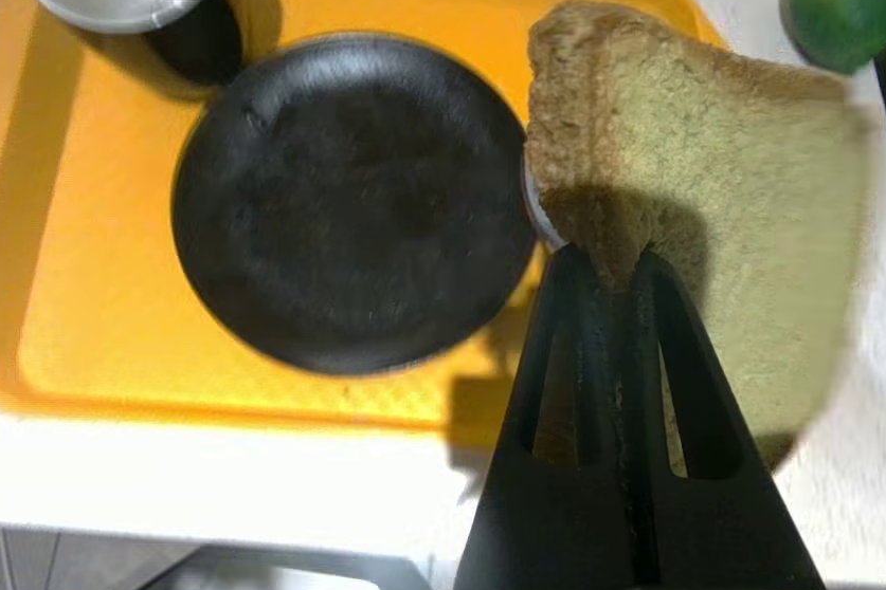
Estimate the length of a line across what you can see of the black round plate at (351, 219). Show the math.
Physical size ≈ 19.2 cm
Opposite edges: (333, 36), (367, 372)
Apparent size = √((367 - 333)² + (372 - 36)²) = 338 px
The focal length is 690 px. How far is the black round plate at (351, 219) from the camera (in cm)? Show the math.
Depth = focal length · physical size / apparent size = 690 · 19.2 / 338 = 39.2 cm
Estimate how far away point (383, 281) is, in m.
0.37
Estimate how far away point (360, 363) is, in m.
0.35
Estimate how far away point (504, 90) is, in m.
0.41
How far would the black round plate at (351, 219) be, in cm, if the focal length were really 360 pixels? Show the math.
Depth = focal length · physical size / apparent size = 360 · 19.2 / 338 = 20.4 cm
